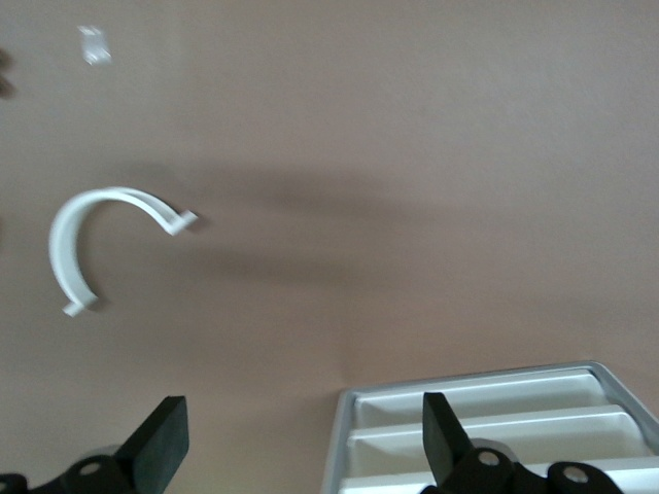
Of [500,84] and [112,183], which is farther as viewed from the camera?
[112,183]

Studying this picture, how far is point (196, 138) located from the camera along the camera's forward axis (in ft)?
1.339

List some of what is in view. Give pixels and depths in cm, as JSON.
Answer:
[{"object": "white curved strip", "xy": [64, 245], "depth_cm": 44.5}]

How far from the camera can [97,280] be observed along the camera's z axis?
1.542 ft

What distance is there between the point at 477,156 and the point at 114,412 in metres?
0.543

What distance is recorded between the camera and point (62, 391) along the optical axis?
1.722 ft

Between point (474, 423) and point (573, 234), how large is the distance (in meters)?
0.208

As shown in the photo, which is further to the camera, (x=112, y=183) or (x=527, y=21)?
(x=112, y=183)

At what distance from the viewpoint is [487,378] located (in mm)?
433

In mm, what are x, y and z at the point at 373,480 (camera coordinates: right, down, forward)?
(33, 185, 321)

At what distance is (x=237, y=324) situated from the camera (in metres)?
0.464

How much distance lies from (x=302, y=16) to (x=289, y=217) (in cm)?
18.9

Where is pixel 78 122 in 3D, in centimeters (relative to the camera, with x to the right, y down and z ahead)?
(-26.9, -13.6, 41.8)

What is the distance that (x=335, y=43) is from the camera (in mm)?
368

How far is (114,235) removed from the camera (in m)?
0.450

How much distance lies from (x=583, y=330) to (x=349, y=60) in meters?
0.364

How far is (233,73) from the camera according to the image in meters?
0.386
